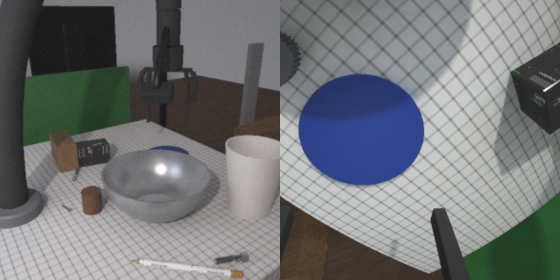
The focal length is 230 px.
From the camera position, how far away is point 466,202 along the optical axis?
0.796ft

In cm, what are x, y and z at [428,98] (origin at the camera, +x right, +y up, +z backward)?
(0.7, 3.1, -17.1)

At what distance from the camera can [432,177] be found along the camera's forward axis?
21.4 centimetres

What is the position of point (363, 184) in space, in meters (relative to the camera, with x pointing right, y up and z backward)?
(-0.050, -0.040, -0.198)

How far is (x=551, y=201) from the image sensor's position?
0.381 meters

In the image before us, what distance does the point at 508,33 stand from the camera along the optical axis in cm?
15.6

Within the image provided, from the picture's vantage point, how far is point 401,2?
0.429 feet

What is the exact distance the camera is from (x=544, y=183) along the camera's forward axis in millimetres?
258

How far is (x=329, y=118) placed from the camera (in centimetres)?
15.9

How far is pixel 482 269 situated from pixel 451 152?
313mm

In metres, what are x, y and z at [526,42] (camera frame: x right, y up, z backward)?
(0.090, 0.076, -0.162)

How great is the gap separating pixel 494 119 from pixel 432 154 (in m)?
0.062

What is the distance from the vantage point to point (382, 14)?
5.23 inches

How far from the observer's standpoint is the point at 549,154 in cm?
23.2
